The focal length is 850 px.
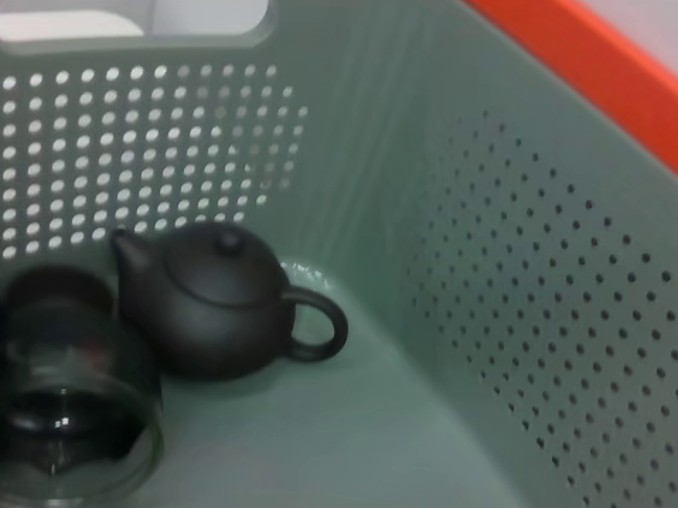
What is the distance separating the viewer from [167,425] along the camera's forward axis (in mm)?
368

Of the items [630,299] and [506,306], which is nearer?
[630,299]

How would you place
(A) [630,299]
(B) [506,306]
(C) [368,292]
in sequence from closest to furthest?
1. (A) [630,299]
2. (B) [506,306]
3. (C) [368,292]

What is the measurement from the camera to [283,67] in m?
0.37

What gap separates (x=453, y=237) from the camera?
15.49 inches

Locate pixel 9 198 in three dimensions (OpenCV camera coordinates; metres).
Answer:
(-0.132, -0.022, 0.346)

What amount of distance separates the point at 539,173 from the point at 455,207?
5.2 cm

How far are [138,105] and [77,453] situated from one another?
0.14 meters

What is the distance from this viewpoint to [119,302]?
1.261 ft

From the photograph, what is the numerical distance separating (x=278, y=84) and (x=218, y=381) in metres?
0.13

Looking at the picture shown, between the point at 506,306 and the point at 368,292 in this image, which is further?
the point at 368,292

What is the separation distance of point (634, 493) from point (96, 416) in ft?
0.71

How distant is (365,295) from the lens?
0.45m

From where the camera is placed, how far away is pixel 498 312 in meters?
0.38

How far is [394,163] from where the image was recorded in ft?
1.35

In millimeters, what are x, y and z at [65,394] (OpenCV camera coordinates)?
(-104, 54, 327)

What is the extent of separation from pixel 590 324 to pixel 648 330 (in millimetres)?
26

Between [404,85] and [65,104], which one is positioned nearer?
[65,104]

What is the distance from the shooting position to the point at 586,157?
0.33 metres

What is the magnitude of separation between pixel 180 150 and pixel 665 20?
0.20 m

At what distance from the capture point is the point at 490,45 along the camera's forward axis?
1.157 ft

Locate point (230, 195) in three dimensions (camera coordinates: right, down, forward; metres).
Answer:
(-0.052, -0.028, 0.408)

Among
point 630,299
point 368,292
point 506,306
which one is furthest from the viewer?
point 368,292
